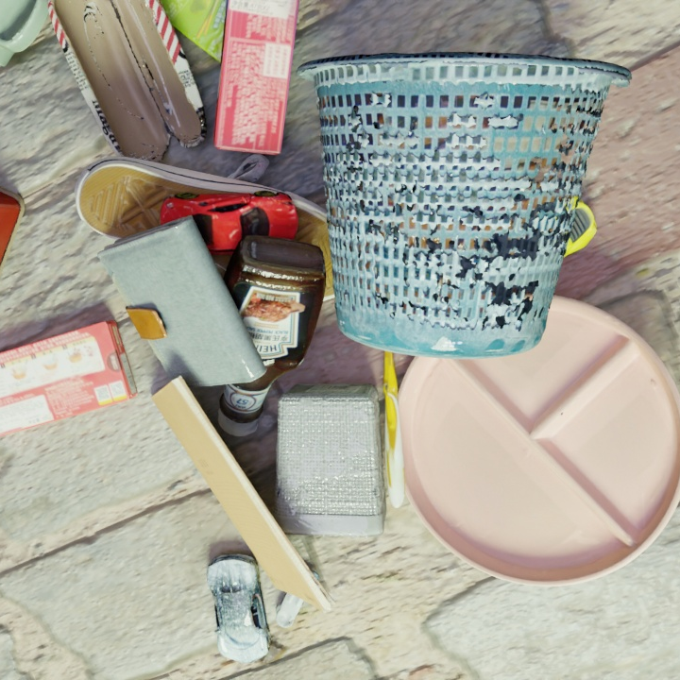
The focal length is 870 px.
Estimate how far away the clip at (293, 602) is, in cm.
78.9
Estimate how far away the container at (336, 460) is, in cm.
73.0
